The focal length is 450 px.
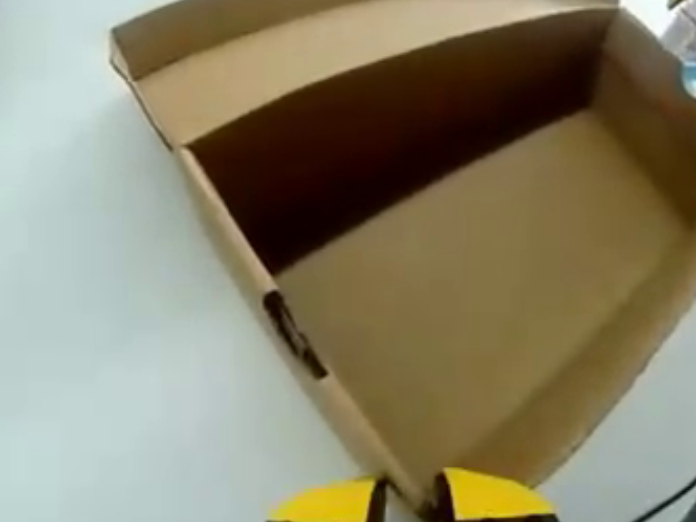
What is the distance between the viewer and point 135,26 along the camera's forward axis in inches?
8.85

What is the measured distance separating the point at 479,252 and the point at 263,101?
13.9 centimetres

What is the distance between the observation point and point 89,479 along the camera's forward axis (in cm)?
16.9

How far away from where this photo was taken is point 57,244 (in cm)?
21.5

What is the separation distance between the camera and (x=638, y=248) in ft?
0.802

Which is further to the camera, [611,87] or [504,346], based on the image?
[611,87]

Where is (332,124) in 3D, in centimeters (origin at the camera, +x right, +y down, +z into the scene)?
(-0.8, -5.8, 18.5)

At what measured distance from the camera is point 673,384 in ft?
0.692

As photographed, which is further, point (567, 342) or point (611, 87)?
point (611, 87)

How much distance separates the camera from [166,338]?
20.1 centimetres

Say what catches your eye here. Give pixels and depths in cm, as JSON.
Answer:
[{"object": "brown cardboard shoe box", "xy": [502, 284], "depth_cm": 22.5}]

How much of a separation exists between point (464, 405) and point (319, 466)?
0.243 ft

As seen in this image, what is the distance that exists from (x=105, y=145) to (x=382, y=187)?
6.96 inches

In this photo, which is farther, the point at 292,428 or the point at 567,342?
the point at 567,342

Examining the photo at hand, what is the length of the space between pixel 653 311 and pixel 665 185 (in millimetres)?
155

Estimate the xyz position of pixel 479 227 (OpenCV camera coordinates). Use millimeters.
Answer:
(72, -19, 238)

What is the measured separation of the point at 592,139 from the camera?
281 millimetres

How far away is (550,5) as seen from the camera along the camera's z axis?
0.223m
